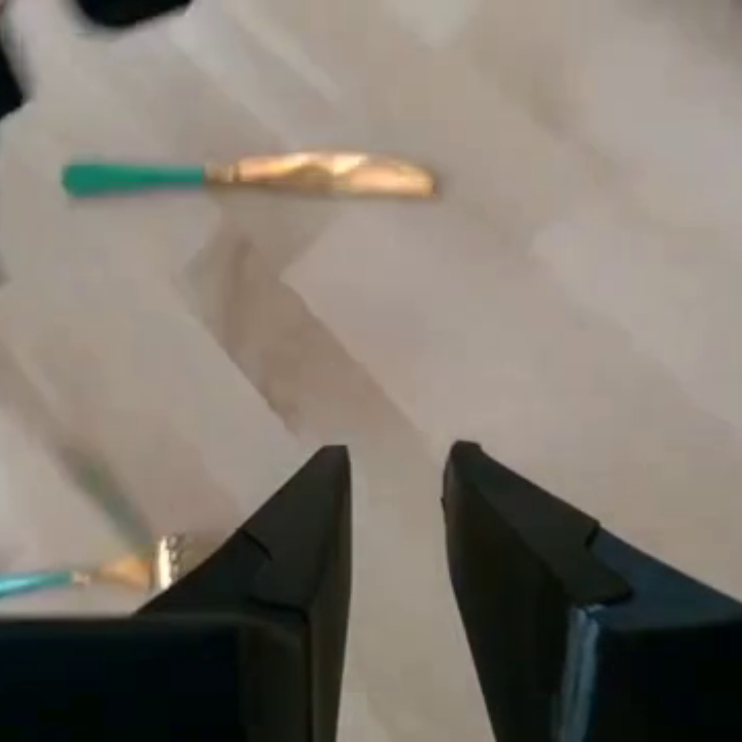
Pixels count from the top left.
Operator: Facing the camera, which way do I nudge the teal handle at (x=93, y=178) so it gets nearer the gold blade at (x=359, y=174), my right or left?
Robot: left
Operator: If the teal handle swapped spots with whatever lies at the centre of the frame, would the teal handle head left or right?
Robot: right
